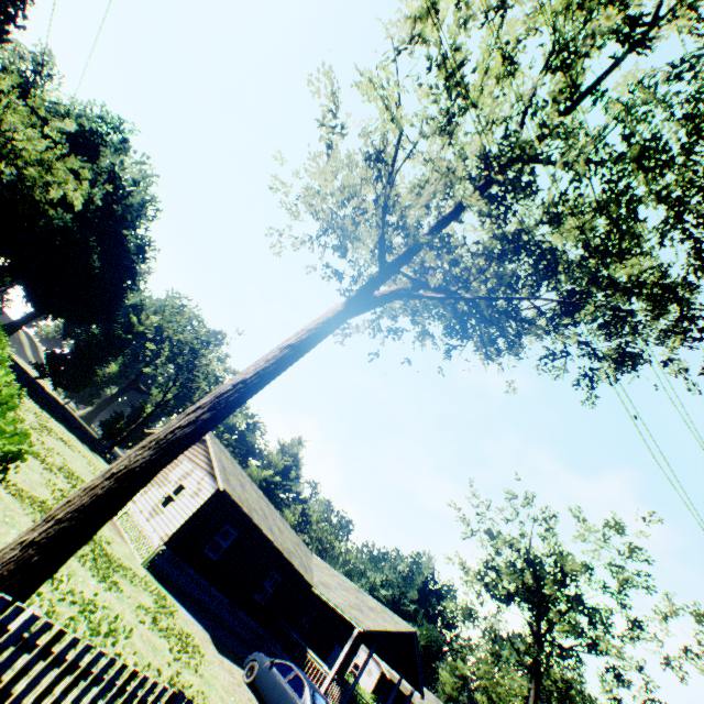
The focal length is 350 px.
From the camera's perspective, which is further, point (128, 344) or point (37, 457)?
point (128, 344)

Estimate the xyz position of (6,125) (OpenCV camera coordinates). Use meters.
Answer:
(-32.83, -21.45, 33.41)

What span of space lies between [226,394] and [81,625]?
20.0ft

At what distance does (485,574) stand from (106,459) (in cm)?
4756

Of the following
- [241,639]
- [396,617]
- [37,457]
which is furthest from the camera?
[396,617]

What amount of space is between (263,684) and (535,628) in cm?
2999

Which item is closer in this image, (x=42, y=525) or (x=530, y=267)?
(x=42, y=525)

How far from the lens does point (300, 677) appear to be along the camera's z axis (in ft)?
43.3

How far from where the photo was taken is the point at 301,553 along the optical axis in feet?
83.2

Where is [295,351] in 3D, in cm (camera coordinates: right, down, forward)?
(-126, -1, 783)

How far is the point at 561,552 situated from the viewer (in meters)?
28.1

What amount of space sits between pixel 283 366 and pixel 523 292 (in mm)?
12650

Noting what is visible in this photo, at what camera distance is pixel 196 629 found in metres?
14.5

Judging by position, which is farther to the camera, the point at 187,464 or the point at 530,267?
the point at 187,464

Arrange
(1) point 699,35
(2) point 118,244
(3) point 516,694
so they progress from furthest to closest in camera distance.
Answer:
(3) point 516,694, (2) point 118,244, (1) point 699,35

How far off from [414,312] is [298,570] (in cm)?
1671

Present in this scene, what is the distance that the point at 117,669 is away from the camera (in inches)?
166

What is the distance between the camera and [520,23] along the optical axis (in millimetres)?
9875

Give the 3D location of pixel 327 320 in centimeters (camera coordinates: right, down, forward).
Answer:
(-60, -76, 851)

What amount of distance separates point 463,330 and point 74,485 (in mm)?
20897

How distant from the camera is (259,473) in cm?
6397

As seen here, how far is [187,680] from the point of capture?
9633mm

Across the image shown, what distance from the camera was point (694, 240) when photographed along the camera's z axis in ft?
28.0
